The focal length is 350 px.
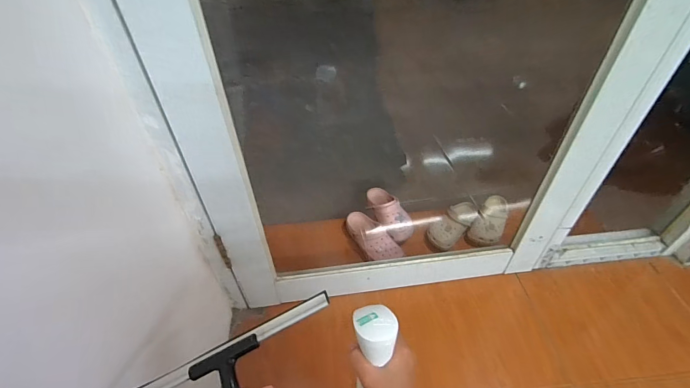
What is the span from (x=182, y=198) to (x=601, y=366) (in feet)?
3.38

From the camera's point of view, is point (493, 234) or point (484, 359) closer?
point (484, 359)

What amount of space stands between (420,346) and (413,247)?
17.11 inches

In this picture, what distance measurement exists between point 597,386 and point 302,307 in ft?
2.69

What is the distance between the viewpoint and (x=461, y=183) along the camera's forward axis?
1.74 meters

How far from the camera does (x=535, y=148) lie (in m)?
1.83

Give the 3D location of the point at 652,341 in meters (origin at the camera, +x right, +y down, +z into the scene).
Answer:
(0.792, 0.381, 0.897)

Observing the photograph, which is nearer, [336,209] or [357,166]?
[336,209]

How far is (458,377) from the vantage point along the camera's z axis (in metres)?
0.84

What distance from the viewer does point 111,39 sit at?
0.45 meters

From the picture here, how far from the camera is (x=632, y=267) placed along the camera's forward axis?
3.548 ft

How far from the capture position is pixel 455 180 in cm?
175.1

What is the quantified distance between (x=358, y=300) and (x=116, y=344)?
63.2 centimetres

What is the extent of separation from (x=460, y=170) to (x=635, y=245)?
31.53 inches

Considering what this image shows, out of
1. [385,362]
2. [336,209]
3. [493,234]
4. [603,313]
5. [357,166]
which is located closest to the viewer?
[385,362]

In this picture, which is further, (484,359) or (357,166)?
(357,166)

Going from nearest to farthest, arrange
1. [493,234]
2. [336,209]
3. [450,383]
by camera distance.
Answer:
[450,383]
[493,234]
[336,209]

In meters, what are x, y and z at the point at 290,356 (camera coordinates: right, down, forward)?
(-0.142, 0.422, 0.917)

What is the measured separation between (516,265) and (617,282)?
33.1cm

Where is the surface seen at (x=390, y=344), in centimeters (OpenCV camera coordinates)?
(5.3, 17.5, 41.0)

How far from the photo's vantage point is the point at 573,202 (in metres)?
0.83

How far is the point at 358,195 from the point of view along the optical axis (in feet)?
5.61

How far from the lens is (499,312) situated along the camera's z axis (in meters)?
0.95
